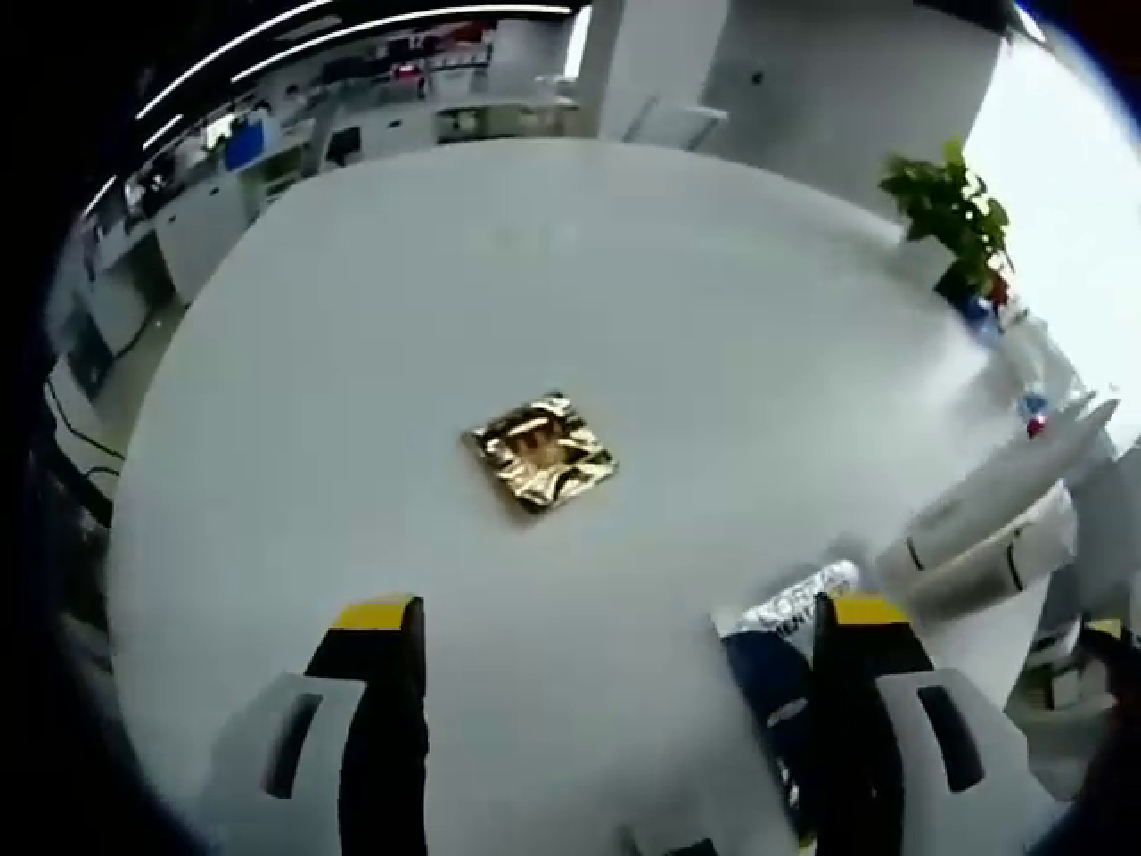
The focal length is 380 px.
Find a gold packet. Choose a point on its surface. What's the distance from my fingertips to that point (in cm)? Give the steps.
Where the fingertips would meet: at (599, 583), depth ≈ 12.4 cm
Gold packet: at (542, 453), depth ≈ 19.8 cm
Ahead = object depth - fingertip depth = 19.8 - 12.4 = 7.4 cm
Right of the fingertips ≈ -3.1 cm
Down from the fingertips ≈ -4.2 cm
Straight-line distance = sqrt(ahead^2 + right^2 + down^2) = sqrt(7.4^2 + (-3.1)^2 + (-4.2)^2) = 9.1 cm
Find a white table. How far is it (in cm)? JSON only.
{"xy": [715, 357], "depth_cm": 26.8}
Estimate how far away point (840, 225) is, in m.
0.680
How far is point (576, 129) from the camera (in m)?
1.969
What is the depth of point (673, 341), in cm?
27.0
